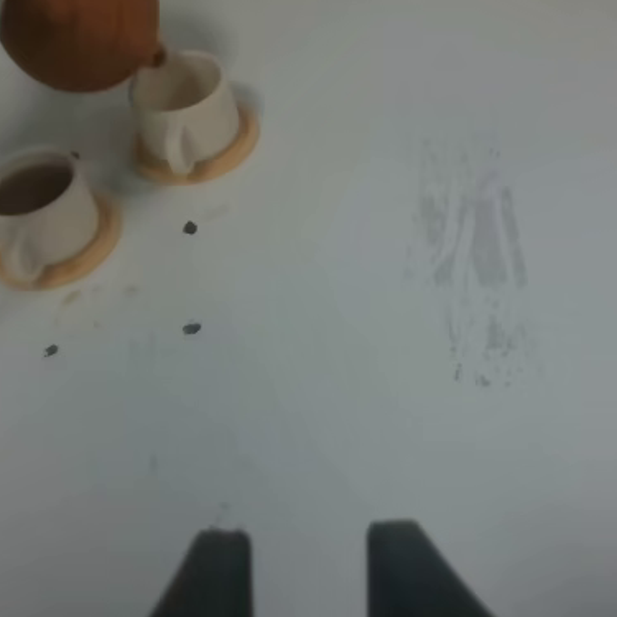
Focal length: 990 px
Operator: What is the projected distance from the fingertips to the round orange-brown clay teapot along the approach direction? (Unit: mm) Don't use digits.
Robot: three hundred forty-seven millimetres
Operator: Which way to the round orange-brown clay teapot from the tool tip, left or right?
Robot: left
